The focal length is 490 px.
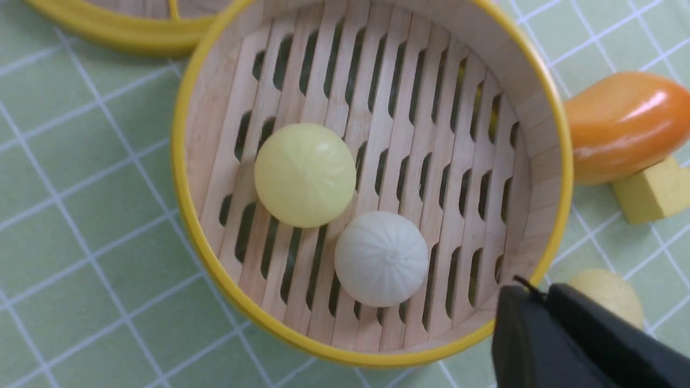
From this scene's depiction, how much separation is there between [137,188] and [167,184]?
1.7 cm

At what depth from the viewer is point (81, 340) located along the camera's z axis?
27.2 centimetres

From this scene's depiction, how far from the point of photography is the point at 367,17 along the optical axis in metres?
0.31

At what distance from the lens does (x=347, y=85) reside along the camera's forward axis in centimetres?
30.7

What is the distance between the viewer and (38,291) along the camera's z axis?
271mm

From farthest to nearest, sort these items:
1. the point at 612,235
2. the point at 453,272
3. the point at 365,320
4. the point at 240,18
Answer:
the point at 612,235, the point at 453,272, the point at 365,320, the point at 240,18

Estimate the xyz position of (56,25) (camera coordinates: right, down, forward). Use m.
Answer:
(-0.173, -0.104, 0.290)

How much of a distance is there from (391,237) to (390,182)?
53mm

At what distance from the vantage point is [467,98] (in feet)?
1.04

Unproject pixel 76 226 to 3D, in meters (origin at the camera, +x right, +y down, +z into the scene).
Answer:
(-0.155, 0.015, 0.280)

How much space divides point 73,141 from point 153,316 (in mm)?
112

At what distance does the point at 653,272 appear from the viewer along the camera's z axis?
0.35 metres

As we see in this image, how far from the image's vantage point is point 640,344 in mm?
91

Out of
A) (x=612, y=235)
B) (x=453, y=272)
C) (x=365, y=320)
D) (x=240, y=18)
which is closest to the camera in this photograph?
(x=240, y=18)

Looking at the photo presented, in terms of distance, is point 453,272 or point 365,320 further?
point 453,272

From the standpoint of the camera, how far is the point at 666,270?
0.36 m

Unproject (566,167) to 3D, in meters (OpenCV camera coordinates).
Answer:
(0.127, -0.019, 0.283)

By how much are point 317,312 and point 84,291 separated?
0.431 ft

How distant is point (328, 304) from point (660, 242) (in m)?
0.26

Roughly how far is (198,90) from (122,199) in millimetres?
88

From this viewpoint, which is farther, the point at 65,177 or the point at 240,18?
the point at 65,177

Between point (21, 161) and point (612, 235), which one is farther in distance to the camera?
point (612, 235)

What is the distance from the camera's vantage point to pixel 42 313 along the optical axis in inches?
10.62
